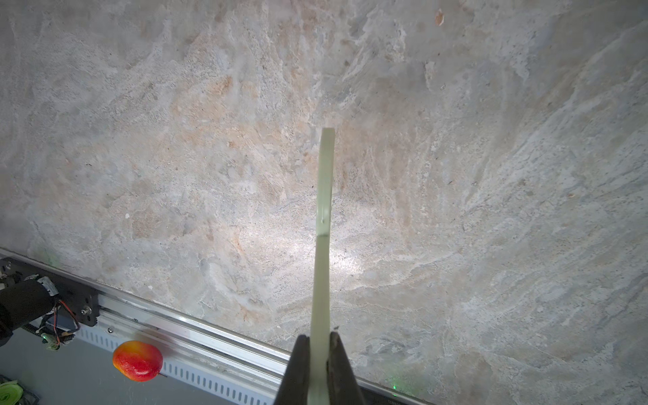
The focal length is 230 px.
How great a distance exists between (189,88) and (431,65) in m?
0.27

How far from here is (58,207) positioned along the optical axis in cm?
36.4

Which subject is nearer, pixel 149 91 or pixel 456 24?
pixel 456 24

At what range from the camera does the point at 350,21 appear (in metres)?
0.22

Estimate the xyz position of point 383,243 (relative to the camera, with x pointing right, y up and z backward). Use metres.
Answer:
(0.085, -0.028, -0.270)

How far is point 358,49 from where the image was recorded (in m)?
0.23

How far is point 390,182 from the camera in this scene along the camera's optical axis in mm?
251

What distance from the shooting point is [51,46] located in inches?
11.60

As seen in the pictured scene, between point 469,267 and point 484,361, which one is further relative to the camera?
point 484,361

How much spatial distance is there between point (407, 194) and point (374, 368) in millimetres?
229

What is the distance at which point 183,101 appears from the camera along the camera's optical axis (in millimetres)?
277

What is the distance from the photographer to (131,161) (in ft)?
1.03

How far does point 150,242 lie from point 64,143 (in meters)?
0.18

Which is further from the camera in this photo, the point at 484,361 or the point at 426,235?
the point at 484,361

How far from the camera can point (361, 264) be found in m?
0.28

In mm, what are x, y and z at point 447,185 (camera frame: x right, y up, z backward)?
(143, 33, -240)

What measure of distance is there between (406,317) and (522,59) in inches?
10.72
